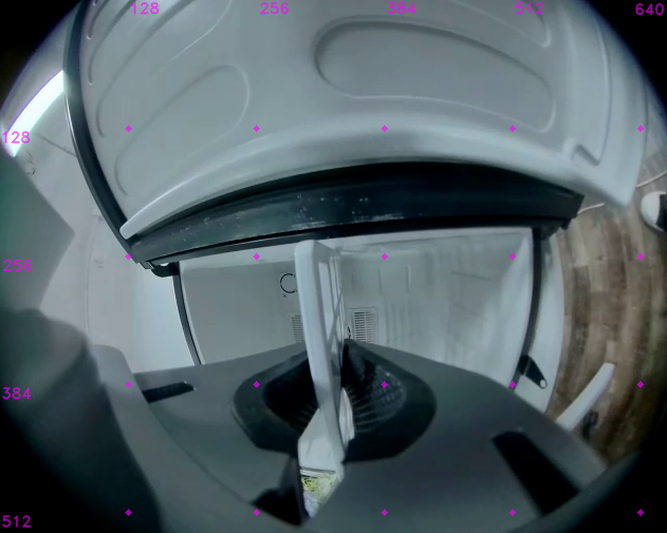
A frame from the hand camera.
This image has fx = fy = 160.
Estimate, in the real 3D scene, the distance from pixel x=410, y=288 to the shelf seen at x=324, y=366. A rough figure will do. Roughly 29cm.
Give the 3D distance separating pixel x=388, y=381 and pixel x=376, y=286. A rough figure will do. approx 27cm
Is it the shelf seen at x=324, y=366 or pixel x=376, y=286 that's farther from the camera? Pixel x=376, y=286 is farther.
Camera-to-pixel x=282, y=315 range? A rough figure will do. It's roughly 35cm from the lens.
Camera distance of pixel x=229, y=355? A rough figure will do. Roughly 20cm.
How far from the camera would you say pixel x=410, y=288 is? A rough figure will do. I'd say 31cm.
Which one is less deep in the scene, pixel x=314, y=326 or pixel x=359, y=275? The closer one is pixel x=314, y=326.
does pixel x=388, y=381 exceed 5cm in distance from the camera Yes.
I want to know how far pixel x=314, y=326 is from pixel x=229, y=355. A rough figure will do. They're about 23cm apart.
